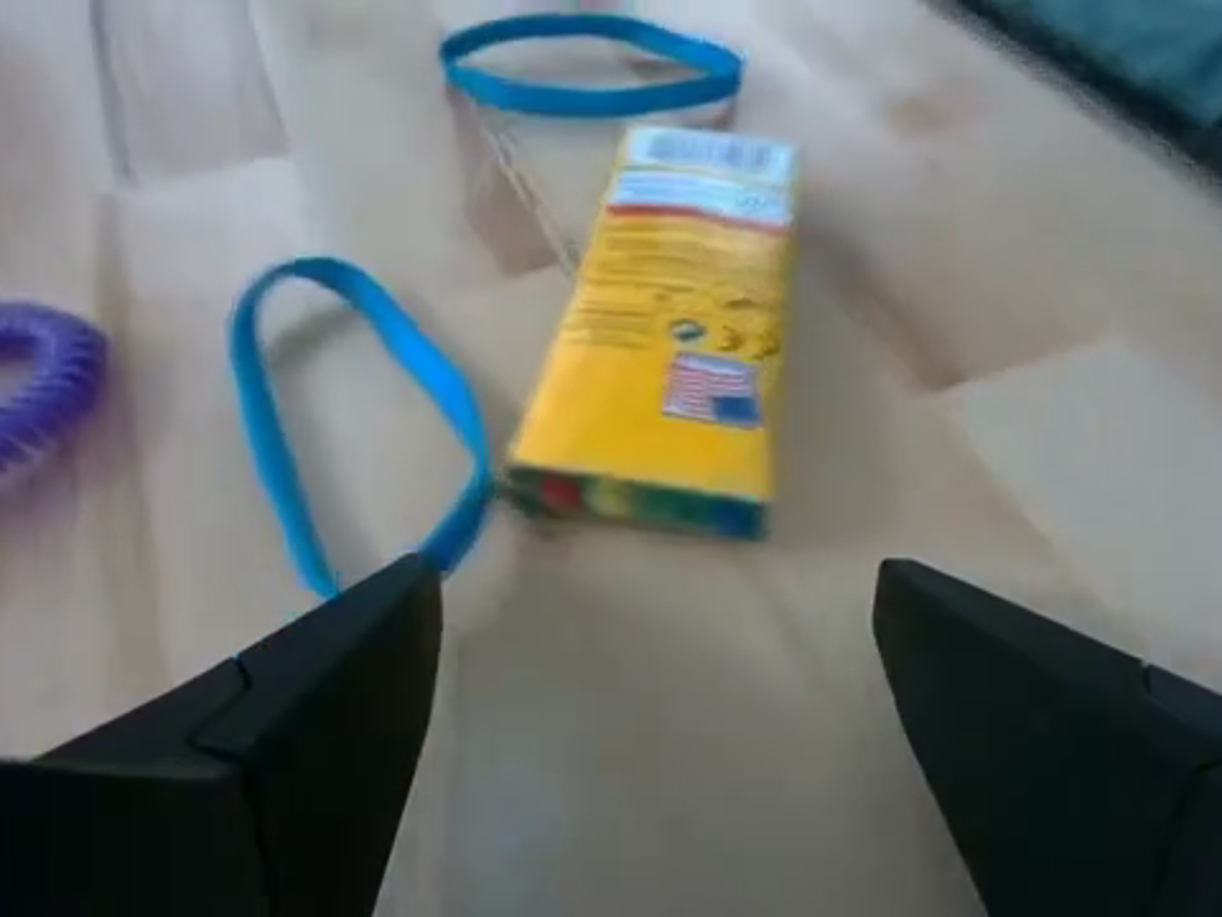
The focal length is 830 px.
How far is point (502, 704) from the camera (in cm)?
10.7
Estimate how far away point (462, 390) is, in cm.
13.7
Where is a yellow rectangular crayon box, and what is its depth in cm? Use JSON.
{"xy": [645, 441], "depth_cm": 11.6}
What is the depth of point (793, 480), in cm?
12.9
